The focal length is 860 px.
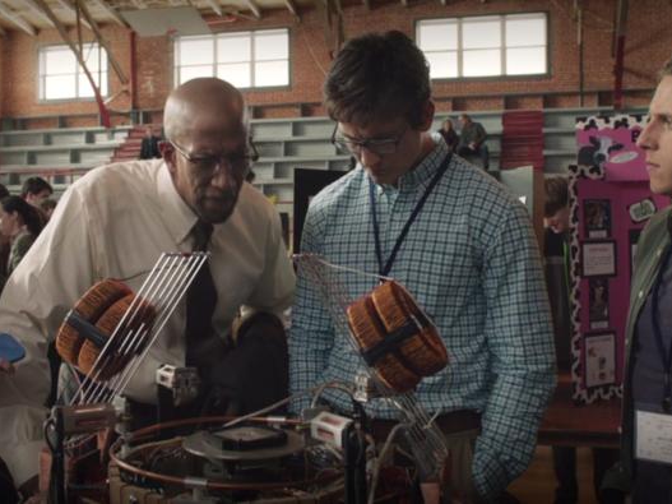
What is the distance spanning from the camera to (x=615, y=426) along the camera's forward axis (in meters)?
2.08

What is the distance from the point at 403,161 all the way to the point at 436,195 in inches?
3.5

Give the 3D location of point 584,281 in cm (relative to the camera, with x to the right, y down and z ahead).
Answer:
(67, 8, 236)

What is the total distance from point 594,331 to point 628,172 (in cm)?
44

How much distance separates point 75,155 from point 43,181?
951 centimetres

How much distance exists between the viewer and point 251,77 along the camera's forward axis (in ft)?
50.7

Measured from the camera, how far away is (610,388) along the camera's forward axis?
2401mm

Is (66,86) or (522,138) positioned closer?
(522,138)

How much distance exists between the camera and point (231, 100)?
1470mm

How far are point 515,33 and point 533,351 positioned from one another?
45.0 ft

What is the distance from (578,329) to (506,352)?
0.96m

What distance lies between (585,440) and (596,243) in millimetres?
597

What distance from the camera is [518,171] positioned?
372 cm

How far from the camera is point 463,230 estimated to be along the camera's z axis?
4.93 ft

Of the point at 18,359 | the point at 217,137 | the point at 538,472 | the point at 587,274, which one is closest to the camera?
the point at 18,359

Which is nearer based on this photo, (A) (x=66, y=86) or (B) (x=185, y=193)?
(B) (x=185, y=193)

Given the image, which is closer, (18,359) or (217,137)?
(18,359)

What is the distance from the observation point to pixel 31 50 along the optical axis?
16.2 m

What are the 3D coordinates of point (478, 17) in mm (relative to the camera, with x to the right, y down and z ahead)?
(2366, -3895, 14444)

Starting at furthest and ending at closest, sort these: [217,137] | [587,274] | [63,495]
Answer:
[587,274]
[217,137]
[63,495]

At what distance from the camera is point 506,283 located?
148 cm

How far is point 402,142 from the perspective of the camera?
150cm

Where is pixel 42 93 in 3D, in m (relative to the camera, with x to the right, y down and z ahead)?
(-5.61, -3.03, 16.33)
